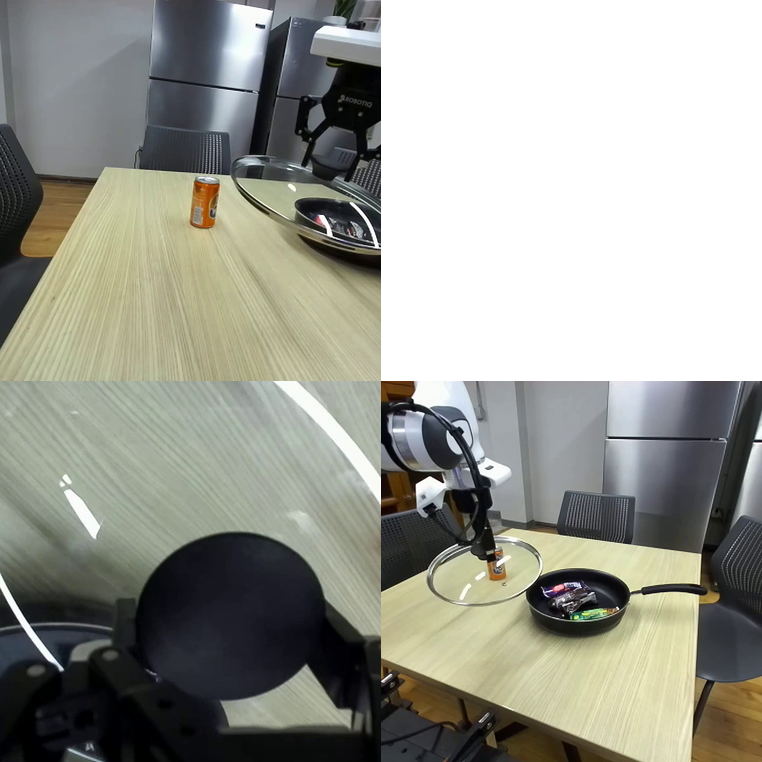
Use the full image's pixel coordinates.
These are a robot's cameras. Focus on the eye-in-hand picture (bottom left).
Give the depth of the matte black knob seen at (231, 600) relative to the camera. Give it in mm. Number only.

143

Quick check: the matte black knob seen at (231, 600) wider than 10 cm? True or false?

False

